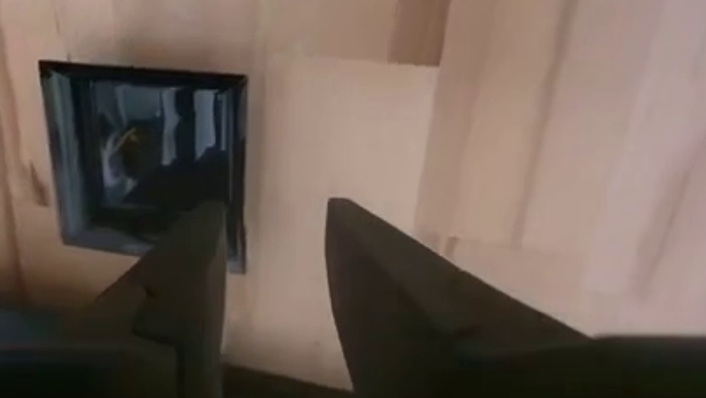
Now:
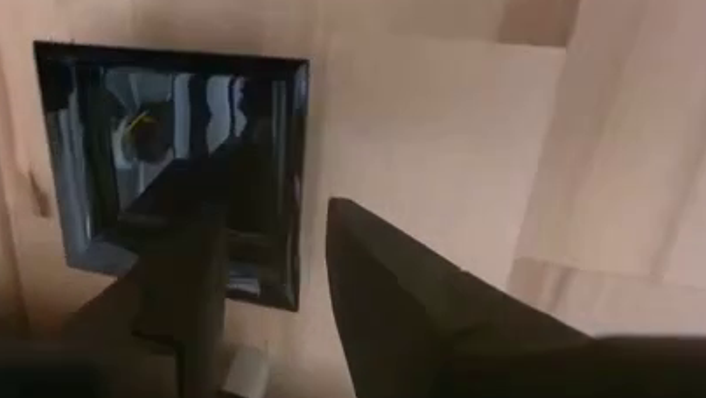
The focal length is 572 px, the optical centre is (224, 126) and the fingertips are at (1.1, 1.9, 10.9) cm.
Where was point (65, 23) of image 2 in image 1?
[64, 46]
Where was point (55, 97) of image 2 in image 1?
[55, 106]
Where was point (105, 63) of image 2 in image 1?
[94, 78]
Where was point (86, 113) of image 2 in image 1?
[80, 119]
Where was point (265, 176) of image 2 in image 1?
[216, 163]
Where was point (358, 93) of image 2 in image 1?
[289, 101]
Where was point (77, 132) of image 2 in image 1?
[73, 135]
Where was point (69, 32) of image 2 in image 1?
[66, 53]
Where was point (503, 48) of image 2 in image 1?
[393, 67]
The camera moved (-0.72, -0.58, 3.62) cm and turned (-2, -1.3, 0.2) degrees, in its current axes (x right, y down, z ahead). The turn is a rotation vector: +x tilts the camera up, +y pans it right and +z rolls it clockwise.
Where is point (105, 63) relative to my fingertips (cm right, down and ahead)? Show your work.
Match in image 1: (94, 78)
Lens distortion: small
Corrected for the turn = (94, 78) rotated by (2, 1.3, -0.2) degrees = (107, 59)
Shift in y = 59 − 63 = -4 px, too small to triangulate
Depth by eye ≈ 11.9 cm
Right of the camera = (x − centre x) × depth ÷ focal length = (105 − 224) × 11.9 ÷ 572 = -2.5 cm
Down from the camera = (y − centre y) × depth ÷ focal length = (63 − 126) × 11.9 ÷ 572 = -1.3 cm
Offset = (right, down, depth) − fingertips = (-2.5, -1.3, 11.9) − (1.1, 1.9, 10.9) = (-3.6, -3.2, 1.0) cm
Would closing now pinch that exact spot? no
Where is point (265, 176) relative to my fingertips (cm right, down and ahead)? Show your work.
Match in image 1: (216, 163)
Lens distortion: small
Corrected for the turn = (216, 163) rotated by (2, 1.3, -0.2) degrees = (229, 143)
Shift in x = 229 − 265 = -36 px
Pixels from centre = 229 − 224 = 5 px
Depth = (focal length × move right − pixels from centre × move ahead) ÷ shift = (572 × (-0.72) − 5 × 3.62) ÷ (-36) = (-411.84 − 18.1) ÷ (-36) = -429.94 ÷ (-36) = 11.9 cm
Right of the camera = (x − centre x) × depth ÷ focal length = (265 − 224) × 11.9 ÷ 572 = 0.9 cm
Down from the camera = (y − centre y) × depth ÷ focal length = (176 − 126) × 11.9 ÷ 572 = 1.0 cm
Offset = (right, down, depth) − fingertips = (0.9, 1.0, 11.9) − (1.1, 1.9, 10.9) = (-0.2, -0.9, 1.0) cm
Would closing now pinch that exact spot? maybe
